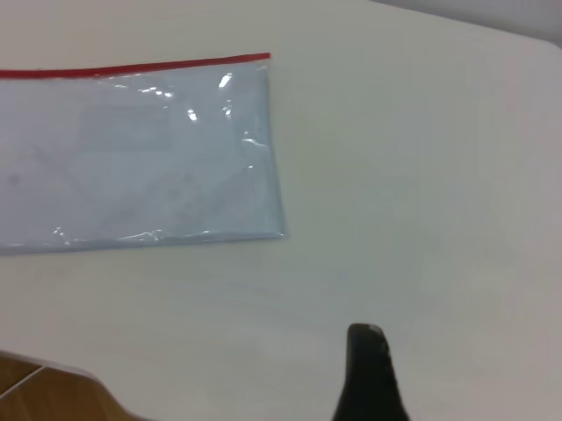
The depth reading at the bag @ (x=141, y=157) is 55.2 centimeters.
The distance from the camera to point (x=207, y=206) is 53.0 centimeters.
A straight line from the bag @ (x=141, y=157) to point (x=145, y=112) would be 5.9 centimeters long.
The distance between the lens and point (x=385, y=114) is 61.3 centimeters.
